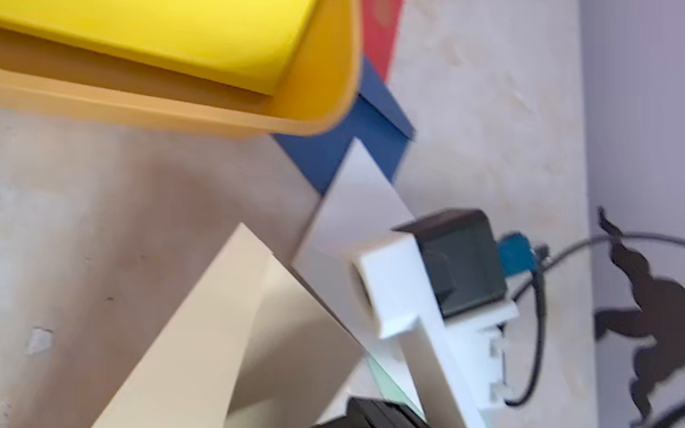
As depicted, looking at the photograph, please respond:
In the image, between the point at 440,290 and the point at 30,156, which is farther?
the point at 30,156

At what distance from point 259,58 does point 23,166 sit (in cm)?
14.8

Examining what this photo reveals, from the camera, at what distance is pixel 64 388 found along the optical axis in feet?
0.768

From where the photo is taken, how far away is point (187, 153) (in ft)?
1.010

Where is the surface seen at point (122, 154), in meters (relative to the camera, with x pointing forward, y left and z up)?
(0.274, 0.114, 0.031)

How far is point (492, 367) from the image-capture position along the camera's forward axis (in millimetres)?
234

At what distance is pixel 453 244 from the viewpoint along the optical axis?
21.1 cm

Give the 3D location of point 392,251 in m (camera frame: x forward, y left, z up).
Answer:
(0.207, -0.015, -0.013)

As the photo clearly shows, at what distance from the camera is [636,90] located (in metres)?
0.814

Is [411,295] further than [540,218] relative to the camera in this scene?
No

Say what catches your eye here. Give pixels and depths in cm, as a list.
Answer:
- yellow-orange storage box (64, 94): 18.8 cm
- white envelope (343, 215): 41.1 cm

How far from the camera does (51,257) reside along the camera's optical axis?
0.778 ft

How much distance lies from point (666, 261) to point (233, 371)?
69.1cm

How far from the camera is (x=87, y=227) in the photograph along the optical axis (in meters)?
0.254

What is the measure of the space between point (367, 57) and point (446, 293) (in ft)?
0.876

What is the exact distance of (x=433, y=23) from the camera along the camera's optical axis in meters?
0.532

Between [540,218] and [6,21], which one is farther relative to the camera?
[540,218]

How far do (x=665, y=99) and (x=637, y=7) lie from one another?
11.1 cm
